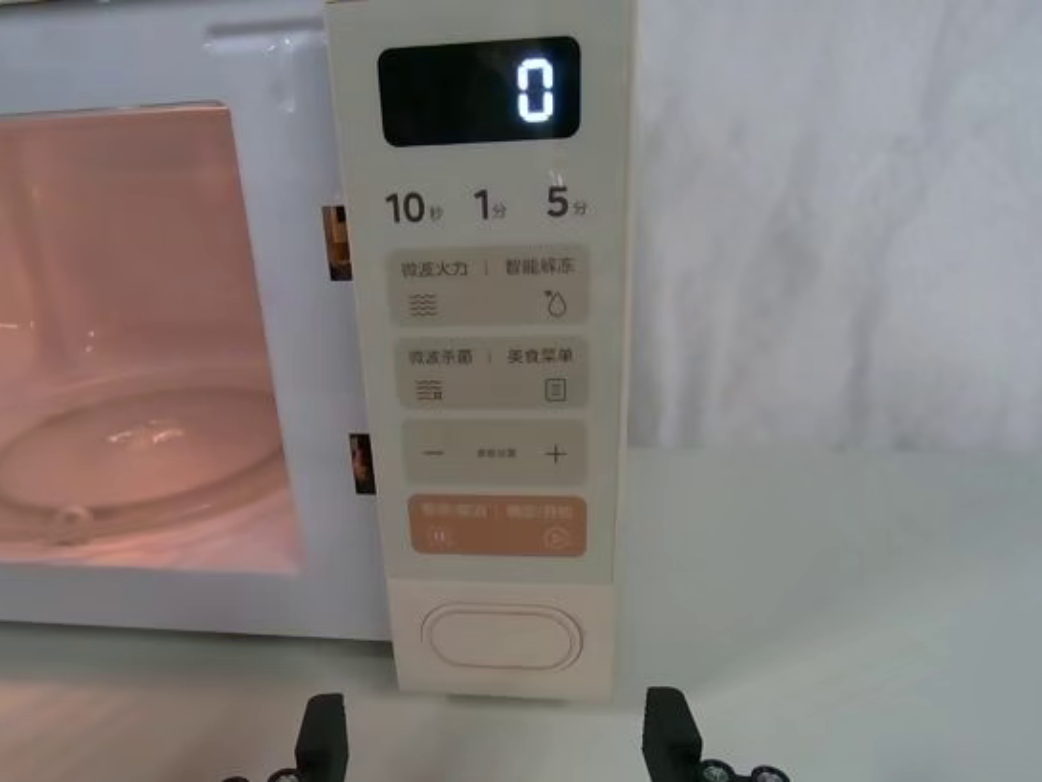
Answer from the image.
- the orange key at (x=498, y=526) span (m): 0.058
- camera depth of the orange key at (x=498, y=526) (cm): 24.8
